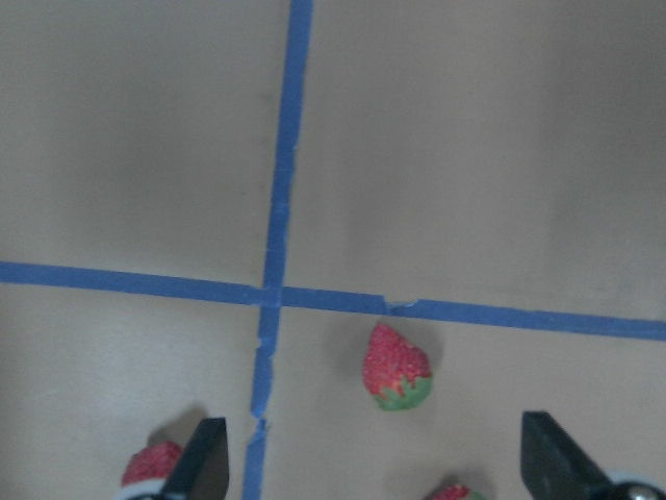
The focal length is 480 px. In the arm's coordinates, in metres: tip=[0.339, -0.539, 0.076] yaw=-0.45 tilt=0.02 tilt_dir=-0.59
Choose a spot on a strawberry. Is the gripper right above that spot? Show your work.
Strawberry: at (396, 367)
Spot straight below the gripper: (359, 362)
Gap right in the picture: about 0.015 m
Gap up in the picture: about 0.002 m
Picture right, in the arm's axes = (cos(yaw), sin(yaw)) = (cos(-0.45), sin(-0.45)) = (0.900, -0.435)
Picture up, in the arm's axes = (-sin(yaw), cos(yaw)) = (0.435, 0.900)
Move = gap right * picture right + gap up * picture up = 0.015 * (0.900, -0.435) + 0.002 * (0.435, 0.900) = (0.014, -0.005) m
Target = tip + move = (0.339, -0.539) + (0.014, -0.005) = (0.353, -0.544) m
Distance to move = sqrt(0.014^2 + (-0.005)^2) = 0.015 m
Lined up (within 0.02 m)? 0.015 < 0.02, so yes
